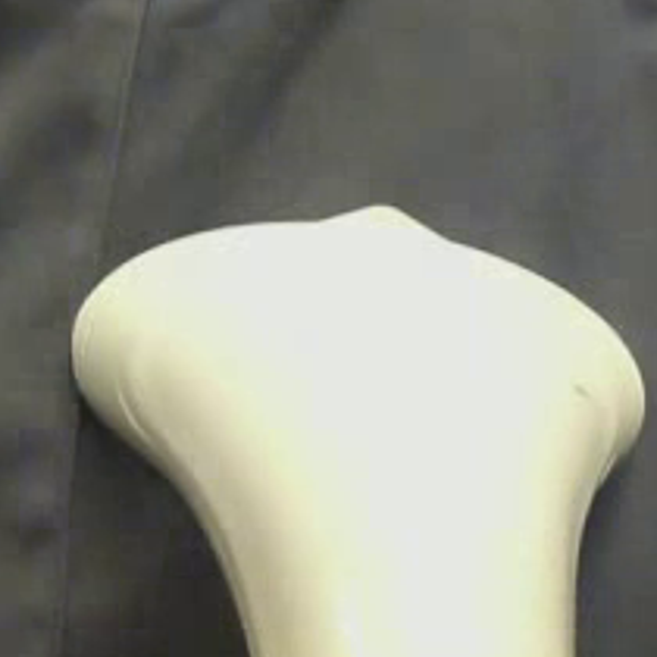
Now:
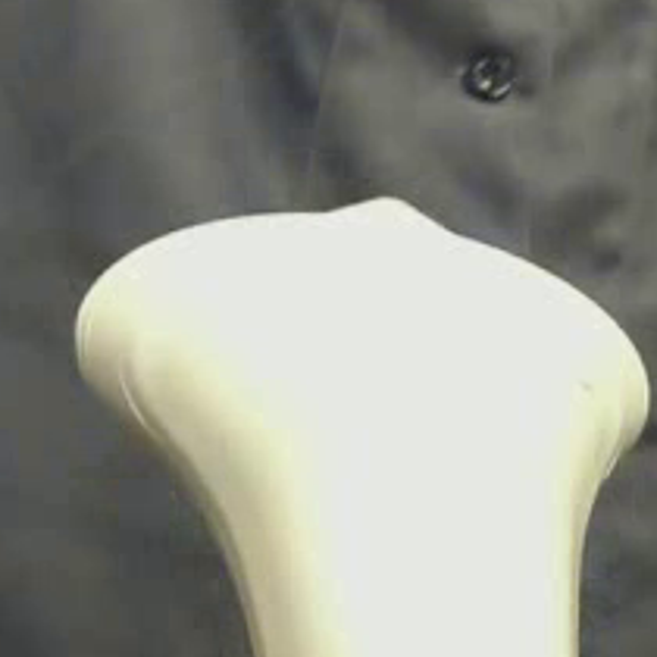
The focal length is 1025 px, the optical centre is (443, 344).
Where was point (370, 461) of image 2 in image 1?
moved
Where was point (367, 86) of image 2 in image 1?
out of view
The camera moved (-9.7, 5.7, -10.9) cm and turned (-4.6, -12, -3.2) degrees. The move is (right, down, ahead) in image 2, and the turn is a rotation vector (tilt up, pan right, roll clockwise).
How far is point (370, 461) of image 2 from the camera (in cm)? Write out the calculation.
In image 1: it moved, so can't triangulate
Estimated depth: about 12.8 cm
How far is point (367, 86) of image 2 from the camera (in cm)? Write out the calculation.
In image 1: out of view, so can't triangulate
Estimated depth: about 31.2 cm
